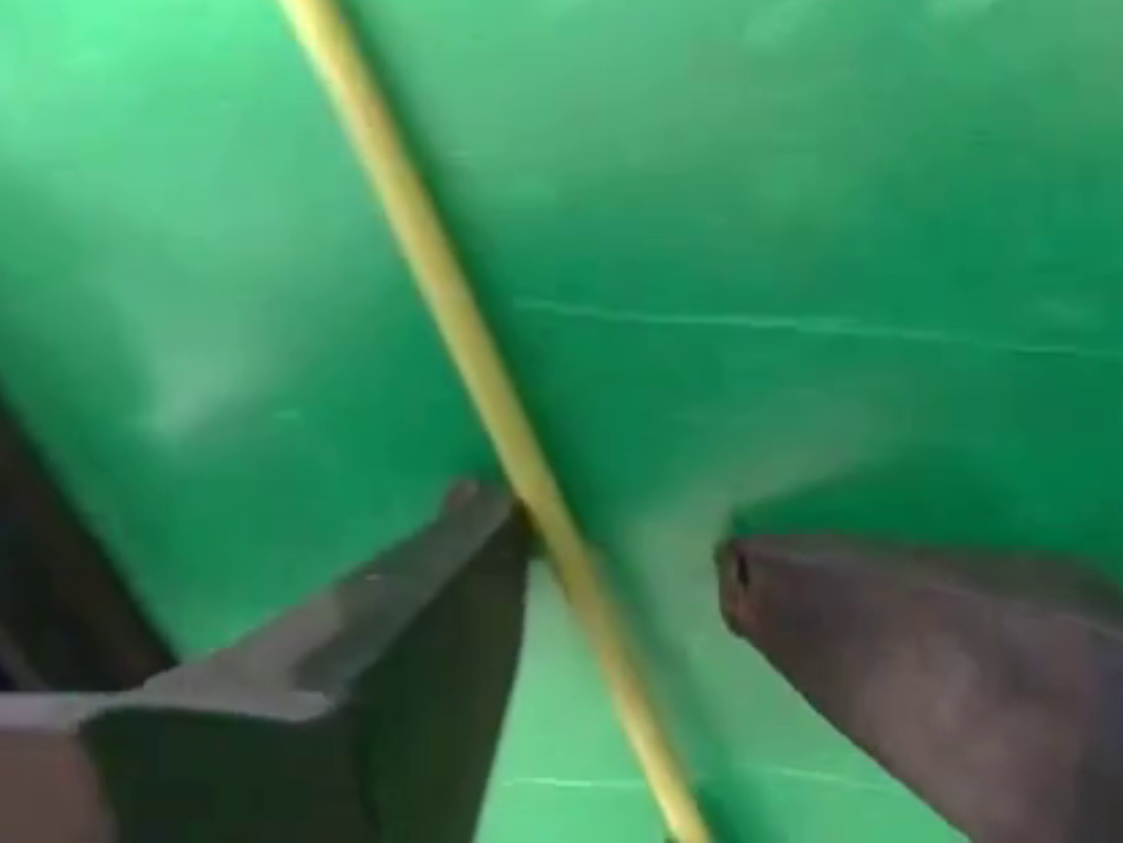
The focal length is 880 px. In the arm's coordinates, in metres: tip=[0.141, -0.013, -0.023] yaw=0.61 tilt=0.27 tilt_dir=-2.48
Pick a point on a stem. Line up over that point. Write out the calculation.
Stem: at (413, 248)
Where the gripper would land: (731, 516)
Gap right in the picture ~ -0.029 m
Gap up in the picture ~ 0.036 m
Picture right, in the arm's axes = (cos(yaw), sin(yaw)) = (cos(0.61), sin(0.61)) = (0.820, 0.573)
Picture up, in the arm's axes = (-sin(yaw), cos(yaw)) = (-0.573, 0.820)
Move = gap right * picture right + gap up * picture up = -0.029 * (0.820, 0.573) + 0.036 * (-0.573, 0.820) = (-0.044, 0.013) m
Target = tip + move = (0.141, -0.013) + (-0.044, 0.013) = (0.097, 0.000) m
Length of the move = sqrt((-0.044)**2 + 0.013**2) = 0.046 m
Lined up already (within 0.02 m)? 0.046 >= 0.02, so no
